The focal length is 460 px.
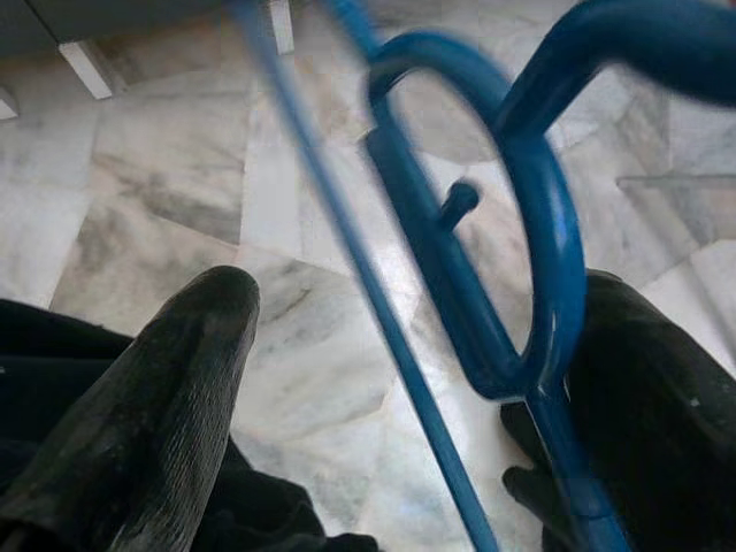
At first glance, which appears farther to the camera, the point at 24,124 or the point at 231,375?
the point at 24,124

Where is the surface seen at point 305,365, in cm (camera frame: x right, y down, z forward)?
(-10.9, 14.2, 78.1)

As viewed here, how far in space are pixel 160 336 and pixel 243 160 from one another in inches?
35.17

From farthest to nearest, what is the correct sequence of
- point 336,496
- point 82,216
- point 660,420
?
1. point 82,216
2. point 336,496
3. point 660,420

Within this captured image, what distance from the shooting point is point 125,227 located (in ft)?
2.780

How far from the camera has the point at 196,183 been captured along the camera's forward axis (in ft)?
2.884

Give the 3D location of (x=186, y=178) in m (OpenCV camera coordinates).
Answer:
(-0.351, -0.197, 0.881)

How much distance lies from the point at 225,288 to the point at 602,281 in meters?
0.070

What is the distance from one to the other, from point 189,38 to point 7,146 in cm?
42.3

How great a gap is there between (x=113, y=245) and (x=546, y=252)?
3.009 ft

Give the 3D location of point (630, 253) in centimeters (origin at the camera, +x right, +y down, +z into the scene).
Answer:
(49.8, -5.4, 87.3)

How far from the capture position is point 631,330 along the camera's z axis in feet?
0.233

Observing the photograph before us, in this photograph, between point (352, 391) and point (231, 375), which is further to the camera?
point (352, 391)

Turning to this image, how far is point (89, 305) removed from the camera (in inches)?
31.71

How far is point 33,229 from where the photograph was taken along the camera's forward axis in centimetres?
84.7

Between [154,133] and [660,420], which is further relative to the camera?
[154,133]

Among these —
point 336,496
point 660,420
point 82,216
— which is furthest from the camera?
point 82,216

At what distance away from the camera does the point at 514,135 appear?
7.6 centimetres

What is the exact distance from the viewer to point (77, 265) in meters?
0.827

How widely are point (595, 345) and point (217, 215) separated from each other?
85.9 cm

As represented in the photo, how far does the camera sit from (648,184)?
0.920m

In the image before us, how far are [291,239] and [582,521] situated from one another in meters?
0.788

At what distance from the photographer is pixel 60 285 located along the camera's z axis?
81.7 centimetres
